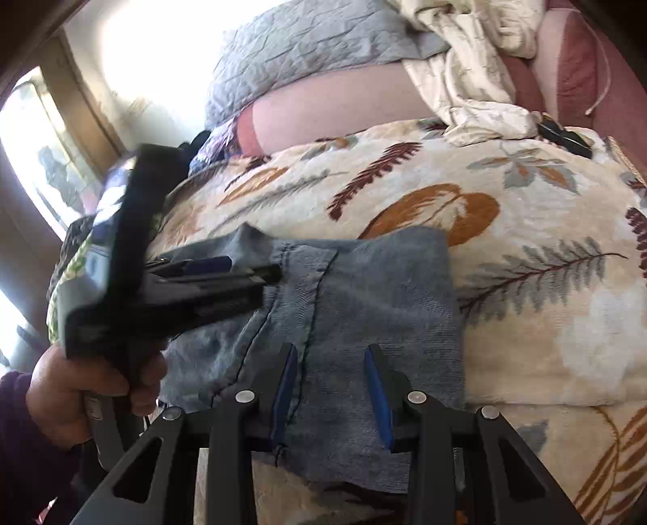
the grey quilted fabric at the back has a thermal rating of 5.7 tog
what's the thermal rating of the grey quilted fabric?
the grey quilted fabric is rated 5.7 tog.

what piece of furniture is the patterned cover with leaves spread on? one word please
bed

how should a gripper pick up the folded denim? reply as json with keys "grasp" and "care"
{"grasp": "pinch a folded edge or the thick seam", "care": "lift slowly so it doesn't unfold or drag the cover underneath"}

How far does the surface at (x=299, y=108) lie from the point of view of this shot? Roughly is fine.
484 millimeters.

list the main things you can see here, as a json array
["folded denim garment", "leaf-patterned bedspread", "grey quilted fabric", "pink pillow or cushion", "cream cloth", "black handheld gripper device", "hand", "black gripper jaws"]

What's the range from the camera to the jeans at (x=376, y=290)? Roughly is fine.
185 millimeters.

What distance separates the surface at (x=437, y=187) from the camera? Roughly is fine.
262 millimeters.

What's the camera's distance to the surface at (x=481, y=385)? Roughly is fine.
123 millimeters.

